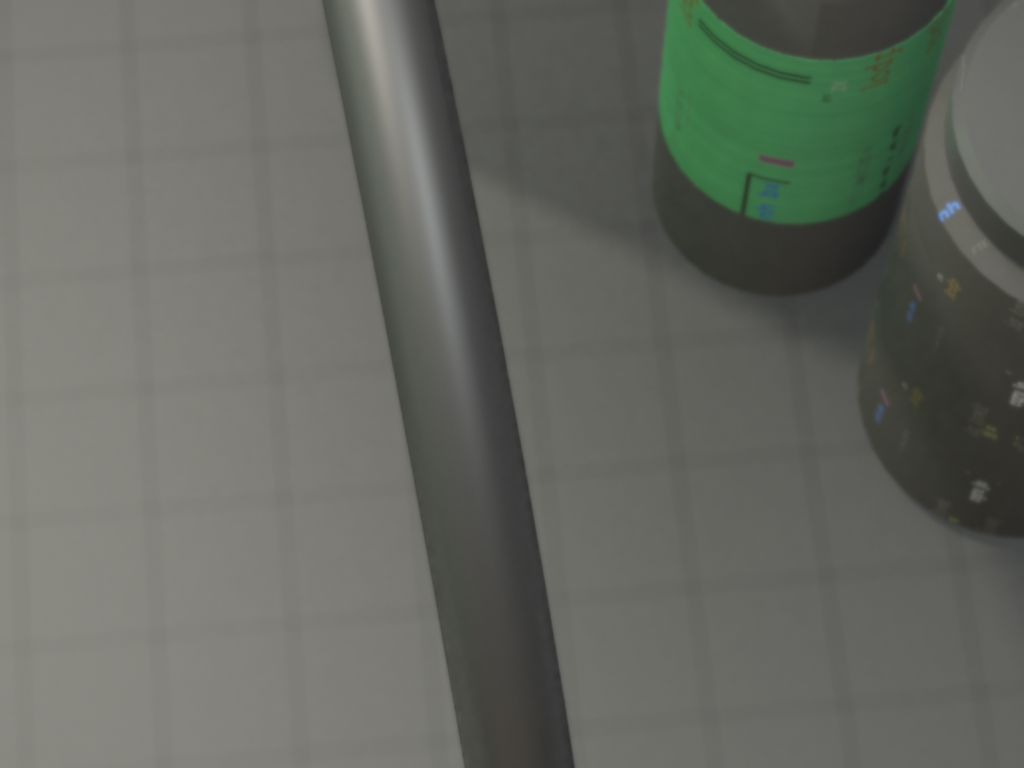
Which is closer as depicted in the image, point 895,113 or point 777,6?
point 777,6

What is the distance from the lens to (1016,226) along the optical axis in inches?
21.20

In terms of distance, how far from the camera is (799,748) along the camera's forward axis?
648 millimetres

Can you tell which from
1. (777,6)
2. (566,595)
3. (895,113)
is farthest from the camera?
(566,595)

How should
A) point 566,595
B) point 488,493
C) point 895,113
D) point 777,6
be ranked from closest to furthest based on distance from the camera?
point 488,493, point 777,6, point 895,113, point 566,595

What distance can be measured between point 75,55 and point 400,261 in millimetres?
369

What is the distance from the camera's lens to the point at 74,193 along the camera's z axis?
0.70 metres

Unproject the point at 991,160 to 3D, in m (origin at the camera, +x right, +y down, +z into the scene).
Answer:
(0.090, -0.042, 0.542)

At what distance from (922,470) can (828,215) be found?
6.1 centimetres

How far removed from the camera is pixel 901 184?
67.0cm

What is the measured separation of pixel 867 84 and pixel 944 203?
0.05 meters

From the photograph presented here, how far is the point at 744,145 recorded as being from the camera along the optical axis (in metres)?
0.62

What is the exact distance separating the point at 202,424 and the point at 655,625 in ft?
0.38

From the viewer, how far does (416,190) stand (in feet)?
1.20

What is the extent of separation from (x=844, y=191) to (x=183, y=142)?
0.17 meters

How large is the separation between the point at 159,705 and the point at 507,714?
0.959ft

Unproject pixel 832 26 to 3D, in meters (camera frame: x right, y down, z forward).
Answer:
(0.063, -0.071, 0.572)

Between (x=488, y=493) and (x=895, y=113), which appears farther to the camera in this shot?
(x=895, y=113)

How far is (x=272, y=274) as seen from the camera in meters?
0.69

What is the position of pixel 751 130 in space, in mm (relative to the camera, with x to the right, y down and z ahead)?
(51, -54, 618)

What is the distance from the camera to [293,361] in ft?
2.24

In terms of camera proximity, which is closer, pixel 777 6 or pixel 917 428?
pixel 777 6

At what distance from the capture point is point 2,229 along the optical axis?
0.70m
